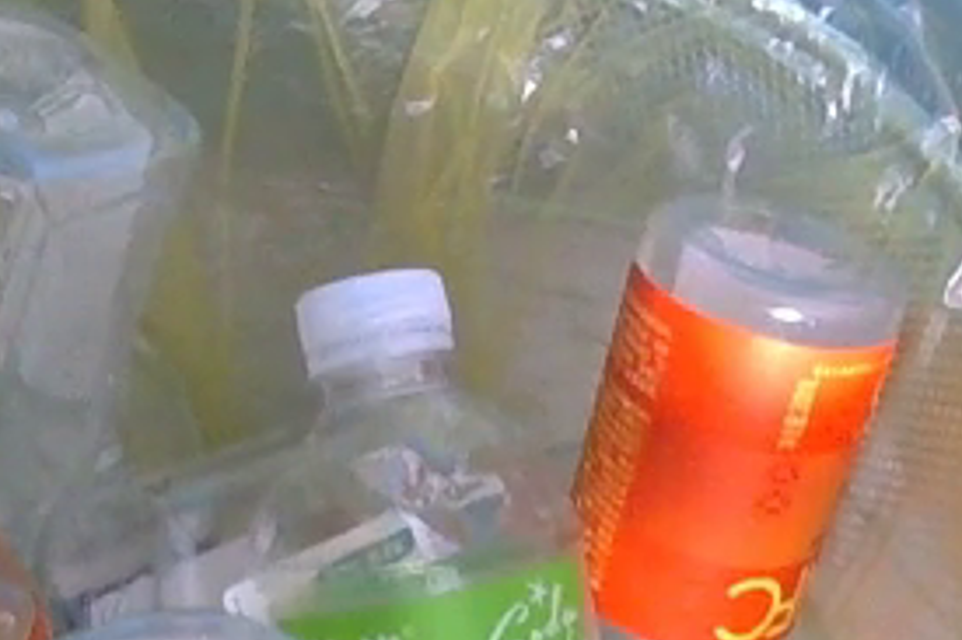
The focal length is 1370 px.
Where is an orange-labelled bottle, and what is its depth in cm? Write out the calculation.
Pixel: (757, 333)
Endpoints: (599, 388), (848, 471)
Size in the image = sqrt((848 - 599)^2 + (471 - 388)^2) = 262 px
True size ≈ 5.5 cm
Distance from the camera = focal length * true size / size in the image = 1370 * 5.5 / 262 = 28.8 cm
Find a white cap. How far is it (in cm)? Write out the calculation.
Pixel: (376, 316)
Endpoints: (299, 334), (450, 304)
Size in the image = sqrt((450 - 299)^2 + (334 - 304)^2) = 154 px
True size ≈ 3.2 cm
Distance from the camera = focal length * true size / size in the image = 1370 * 3.2 / 154 = 28.5 cm
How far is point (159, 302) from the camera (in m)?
0.360
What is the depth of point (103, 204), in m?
0.246
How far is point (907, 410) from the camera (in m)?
0.293
